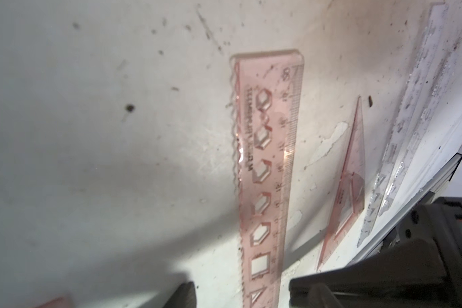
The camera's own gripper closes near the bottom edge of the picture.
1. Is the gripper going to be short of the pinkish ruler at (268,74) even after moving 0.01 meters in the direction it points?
Yes.
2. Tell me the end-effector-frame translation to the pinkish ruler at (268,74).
Right by 0.005 meters, then up by 0.080 meters, then forward by 0.022 meters.
